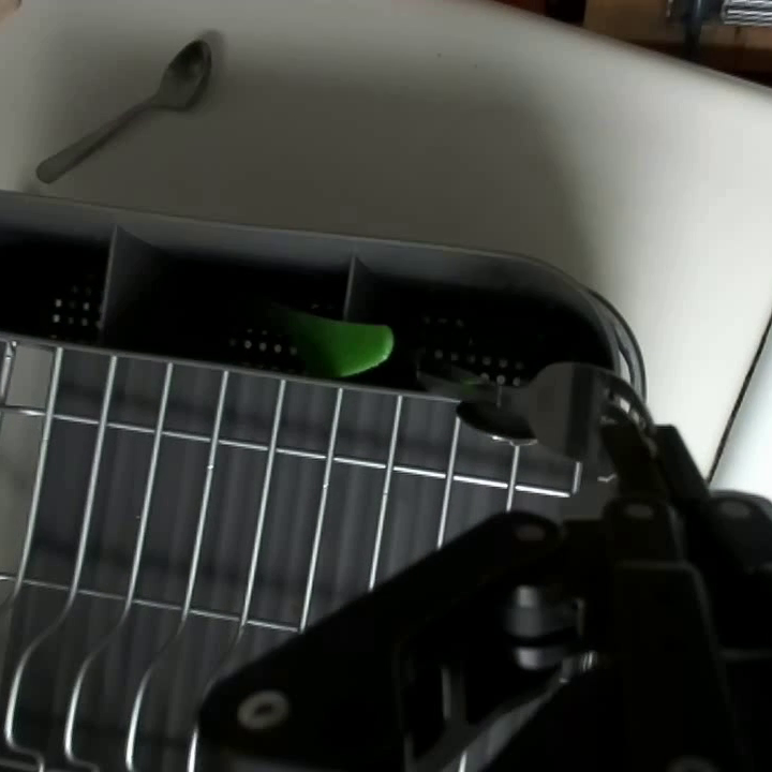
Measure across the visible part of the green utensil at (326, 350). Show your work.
Actual size: about 2.2 cm
Opposite edges: (321, 377), (332, 319)
Apparent size = sqrt((332 - 321)^2 + (377 - 319)^2) = 59 px
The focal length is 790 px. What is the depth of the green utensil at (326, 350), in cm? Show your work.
Depth = focal length * actual size / apparent size = 790 * 2.2 / 59 = 29.5 cm
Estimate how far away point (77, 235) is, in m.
0.335
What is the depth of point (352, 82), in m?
0.456
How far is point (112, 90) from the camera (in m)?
0.475
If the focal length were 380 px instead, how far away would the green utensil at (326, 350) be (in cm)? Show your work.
Depth = focal length * actual size / apparent size = 380 * 2.2 / 59 = 14.2 cm
